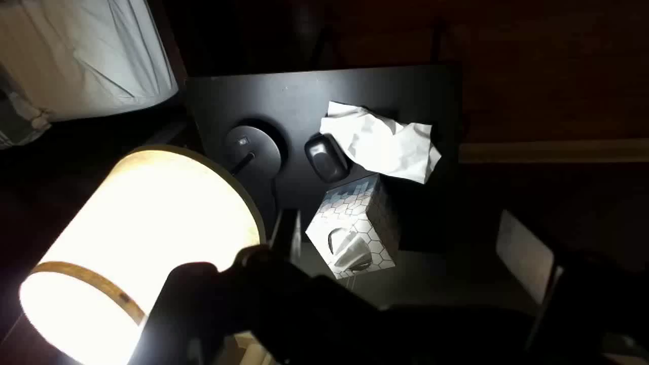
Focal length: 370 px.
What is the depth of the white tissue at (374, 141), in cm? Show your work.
Actual size ≈ 20.7 cm
Edge pixels: (320, 127), (439, 158)
Size in pixels = √((439 − 320)² + (158 − 127)²) = 123 px
Depth = focal length × actual size / size in pixels = 370 × 20.7 / 123 = 62.3 cm
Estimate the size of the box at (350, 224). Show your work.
Actual size ≈ 16.5 cm
Edge pixels: (338, 187), (367, 272)
Size in pixels = √((367 − 338)² + (272 − 187)²) = 90 px
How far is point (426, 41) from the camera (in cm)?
113.4
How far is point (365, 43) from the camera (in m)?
1.179
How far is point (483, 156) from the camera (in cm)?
122.3
